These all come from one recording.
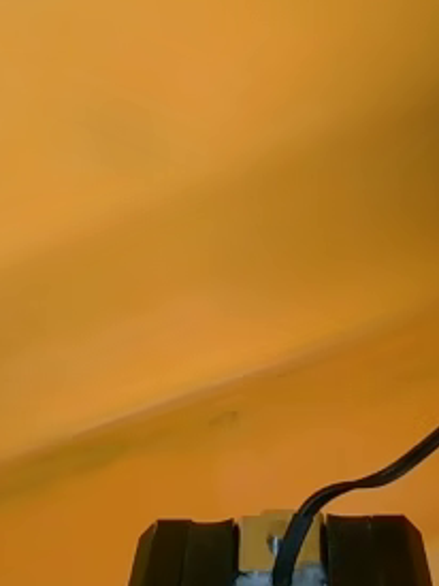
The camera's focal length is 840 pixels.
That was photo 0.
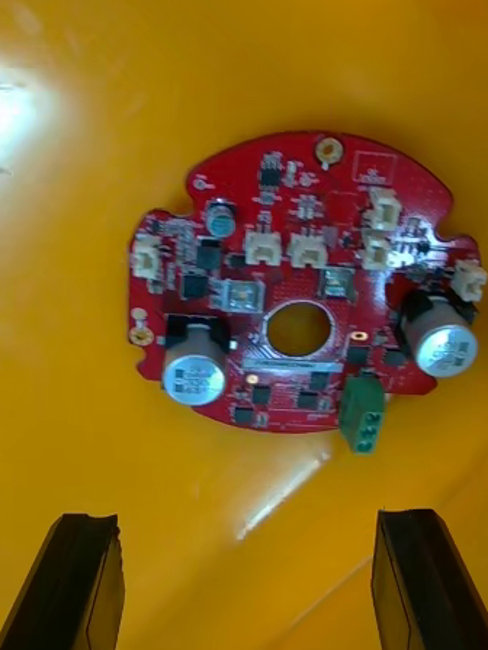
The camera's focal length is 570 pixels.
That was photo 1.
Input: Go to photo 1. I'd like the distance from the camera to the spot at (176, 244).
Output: About 14.0 cm
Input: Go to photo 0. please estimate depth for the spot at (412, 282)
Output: About 21.1 cm
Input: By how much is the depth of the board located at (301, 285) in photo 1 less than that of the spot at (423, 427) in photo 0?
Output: 4.5 cm
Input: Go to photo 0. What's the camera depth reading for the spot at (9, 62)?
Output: About 18.2 cm
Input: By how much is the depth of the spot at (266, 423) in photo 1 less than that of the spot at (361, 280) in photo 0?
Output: 3.8 cm
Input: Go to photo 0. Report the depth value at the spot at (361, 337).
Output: About 21.9 cm
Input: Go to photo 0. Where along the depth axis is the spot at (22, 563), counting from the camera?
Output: About 21.6 cm
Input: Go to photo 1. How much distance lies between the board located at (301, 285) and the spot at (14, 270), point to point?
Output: About 7.7 cm
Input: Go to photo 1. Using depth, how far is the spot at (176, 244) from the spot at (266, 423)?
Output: About 6.3 cm
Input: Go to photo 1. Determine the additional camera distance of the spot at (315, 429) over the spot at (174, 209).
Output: About 2.5 cm
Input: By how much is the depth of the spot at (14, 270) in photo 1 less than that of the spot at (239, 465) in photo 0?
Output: 5.4 cm
